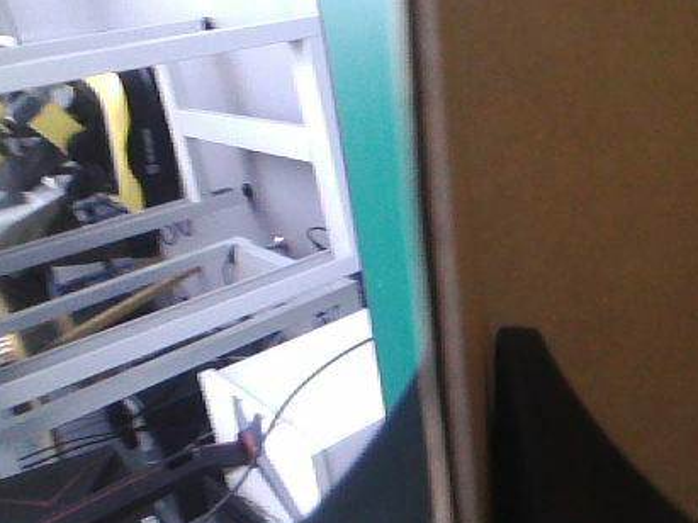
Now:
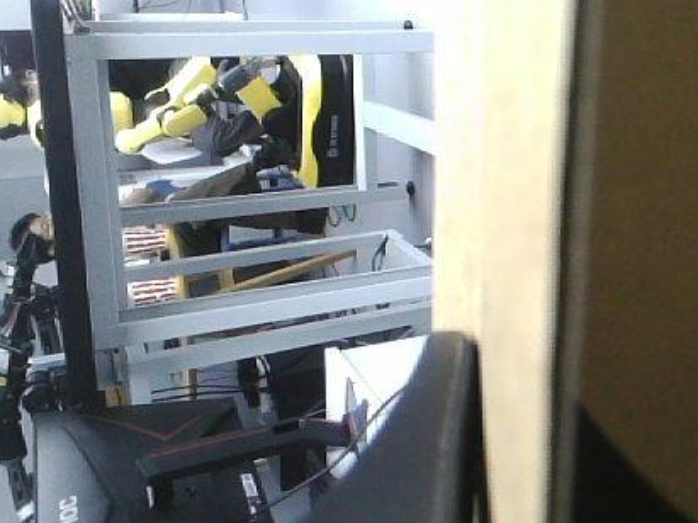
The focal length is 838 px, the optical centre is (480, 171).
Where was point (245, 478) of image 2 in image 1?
[147, 521]
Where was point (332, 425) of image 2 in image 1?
[226, 447]
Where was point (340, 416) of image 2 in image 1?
[233, 436]
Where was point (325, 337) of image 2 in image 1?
[193, 361]
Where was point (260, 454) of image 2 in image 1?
[158, 494]
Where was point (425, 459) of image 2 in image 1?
on the gripper
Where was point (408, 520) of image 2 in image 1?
on the gripper
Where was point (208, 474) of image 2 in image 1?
out of view
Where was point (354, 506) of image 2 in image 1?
on the gripper
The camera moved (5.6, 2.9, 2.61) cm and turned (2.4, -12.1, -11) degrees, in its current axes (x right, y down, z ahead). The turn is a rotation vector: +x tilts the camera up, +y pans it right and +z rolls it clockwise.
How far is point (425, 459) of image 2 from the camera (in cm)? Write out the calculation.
Same point in image 1: it moves with the camera, so can't triangulate
Estimated depth: about 8.3 cm
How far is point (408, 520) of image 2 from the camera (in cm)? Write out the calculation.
Same point in image 1: it moves with the camera, so can't triangulate
Estimated depth: about 7.2 cm
